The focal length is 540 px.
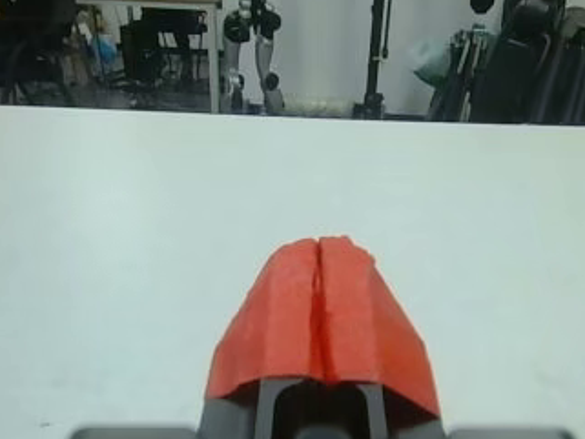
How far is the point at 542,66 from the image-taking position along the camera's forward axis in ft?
5.621

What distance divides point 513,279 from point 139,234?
0.760 ft

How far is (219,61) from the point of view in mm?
2787

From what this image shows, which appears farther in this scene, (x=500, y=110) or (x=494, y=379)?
(x=500, y=110)

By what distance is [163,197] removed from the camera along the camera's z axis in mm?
421

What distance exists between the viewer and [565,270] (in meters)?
0.324

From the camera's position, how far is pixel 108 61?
3.096 m

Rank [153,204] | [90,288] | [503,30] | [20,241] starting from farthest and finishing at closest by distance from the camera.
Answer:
[503,30] → [153,204] → [20,241] → [90,288]

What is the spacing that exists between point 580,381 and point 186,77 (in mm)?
3042

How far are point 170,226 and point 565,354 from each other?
0.251 m

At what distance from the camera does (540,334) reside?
25.6 centimetres

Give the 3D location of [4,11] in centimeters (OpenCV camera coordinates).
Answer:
(-111.9, -79.6, 230.6)

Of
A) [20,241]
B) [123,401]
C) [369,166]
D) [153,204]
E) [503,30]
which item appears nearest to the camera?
[123,401]

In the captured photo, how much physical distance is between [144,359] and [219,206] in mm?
189

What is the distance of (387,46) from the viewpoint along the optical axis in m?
2.548

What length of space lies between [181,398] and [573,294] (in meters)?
0.221

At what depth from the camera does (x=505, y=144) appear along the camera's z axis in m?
0.611

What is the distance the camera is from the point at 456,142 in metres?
0.613

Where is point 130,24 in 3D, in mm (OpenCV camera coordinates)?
(-831, -987, 3022)

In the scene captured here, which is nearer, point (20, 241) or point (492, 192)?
point (20, 241)

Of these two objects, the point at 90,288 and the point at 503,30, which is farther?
the point at 503,30

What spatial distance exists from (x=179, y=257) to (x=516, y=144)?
43.9 centimetres

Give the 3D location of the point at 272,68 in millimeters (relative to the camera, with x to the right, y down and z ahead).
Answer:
(-89, -686, 2655)
